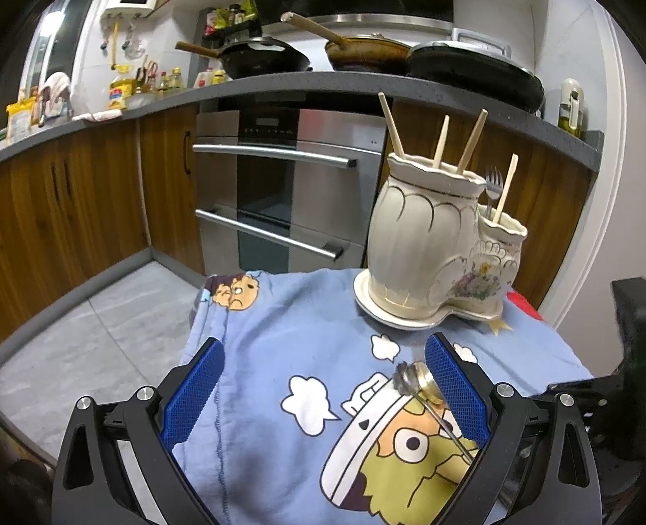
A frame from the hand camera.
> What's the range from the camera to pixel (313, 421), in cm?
It's roughly 14.7 centimetres from the lens.
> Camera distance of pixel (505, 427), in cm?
4.6 centimetres from the camera.
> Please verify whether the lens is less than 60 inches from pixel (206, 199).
yes
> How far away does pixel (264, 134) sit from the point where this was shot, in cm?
It's roughly 56.3 centimetres from the lens.
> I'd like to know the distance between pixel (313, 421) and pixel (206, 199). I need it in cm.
Looks like 77.7 centimetres.
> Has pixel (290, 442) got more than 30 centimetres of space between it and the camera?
no
